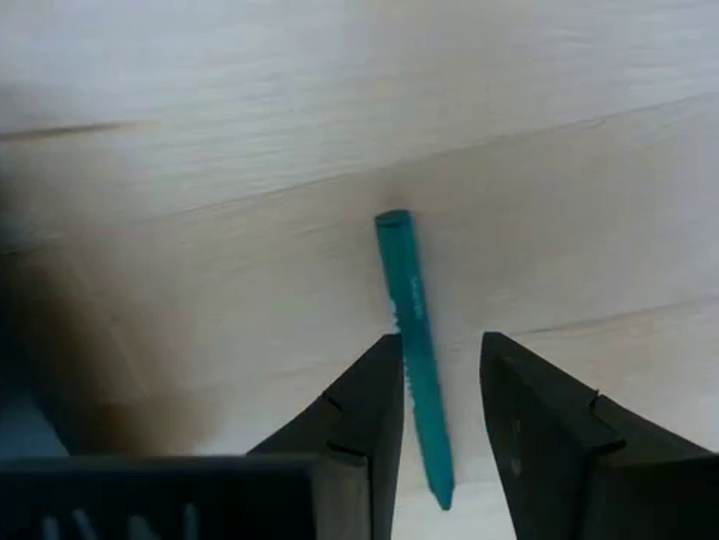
How far is the spot at pixel column 38, row 267 from me, looking through this camera?
1: 0.119 m
2: 0.065 m
1

please estimate depth for the spot at pixel column 205, row 62
1: 0.050 m
2: 0.184 m
3: 0.096 m
3

What distance separates the spot at pixel column 179, row 90 from the camera?
1: 0.176 m
2: 0.099 m
2

Tell me the distance from the camera to the spot at pixel column 432, row 164.
1: 0.026 m
2: 0.051 m
3: 0.101 m
3

